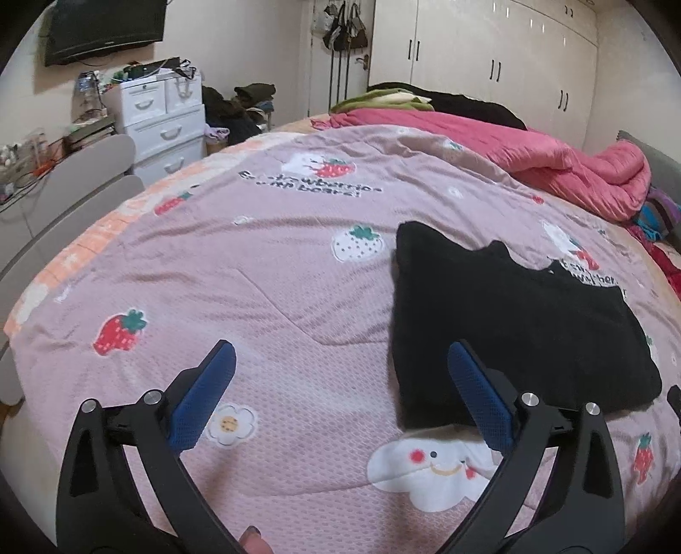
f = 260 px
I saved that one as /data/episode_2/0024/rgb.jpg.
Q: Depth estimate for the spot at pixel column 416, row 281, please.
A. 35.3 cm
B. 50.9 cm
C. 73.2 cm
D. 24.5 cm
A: D
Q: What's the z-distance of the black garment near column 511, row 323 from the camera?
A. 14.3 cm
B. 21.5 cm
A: B
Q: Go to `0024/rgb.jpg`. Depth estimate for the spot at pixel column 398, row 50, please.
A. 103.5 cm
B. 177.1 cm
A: B
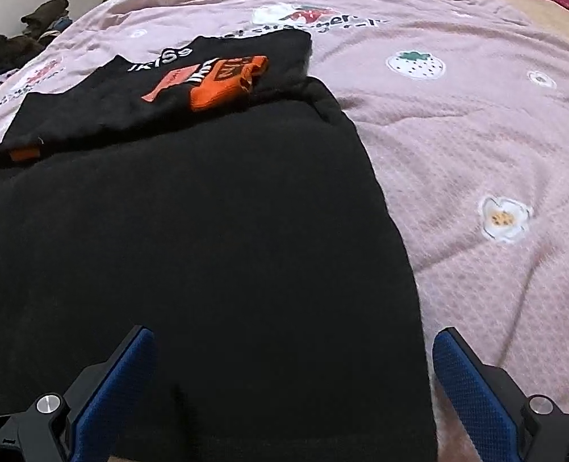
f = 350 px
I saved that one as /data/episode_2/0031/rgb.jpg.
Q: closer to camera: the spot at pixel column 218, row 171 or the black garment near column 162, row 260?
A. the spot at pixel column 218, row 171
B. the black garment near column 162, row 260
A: B
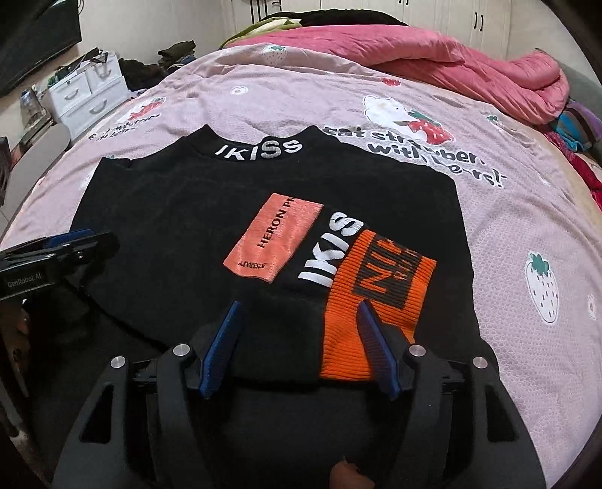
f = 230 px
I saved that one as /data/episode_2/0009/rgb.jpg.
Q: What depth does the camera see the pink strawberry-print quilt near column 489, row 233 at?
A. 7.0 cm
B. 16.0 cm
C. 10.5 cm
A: B
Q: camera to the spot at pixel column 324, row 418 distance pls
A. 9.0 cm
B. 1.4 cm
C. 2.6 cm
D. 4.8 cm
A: A
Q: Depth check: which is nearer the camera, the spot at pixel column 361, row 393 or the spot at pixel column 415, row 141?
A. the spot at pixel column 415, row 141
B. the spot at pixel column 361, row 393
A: B
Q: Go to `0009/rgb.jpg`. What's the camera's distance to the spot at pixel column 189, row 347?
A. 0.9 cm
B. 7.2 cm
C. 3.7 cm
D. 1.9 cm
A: B
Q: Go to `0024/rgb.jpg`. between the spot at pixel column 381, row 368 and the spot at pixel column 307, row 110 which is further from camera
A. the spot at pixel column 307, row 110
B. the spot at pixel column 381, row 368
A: A
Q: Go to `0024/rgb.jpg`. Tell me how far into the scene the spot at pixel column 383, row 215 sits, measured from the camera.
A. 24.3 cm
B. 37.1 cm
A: B
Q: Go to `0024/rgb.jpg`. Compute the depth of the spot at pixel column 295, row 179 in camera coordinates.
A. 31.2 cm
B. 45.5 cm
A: B
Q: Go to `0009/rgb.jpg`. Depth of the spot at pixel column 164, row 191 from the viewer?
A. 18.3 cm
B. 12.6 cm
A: A
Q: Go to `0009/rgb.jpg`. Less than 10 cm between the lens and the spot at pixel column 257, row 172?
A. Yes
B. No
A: B
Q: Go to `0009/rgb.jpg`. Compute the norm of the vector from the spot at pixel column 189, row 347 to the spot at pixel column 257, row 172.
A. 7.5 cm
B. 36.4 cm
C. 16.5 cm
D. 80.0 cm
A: C
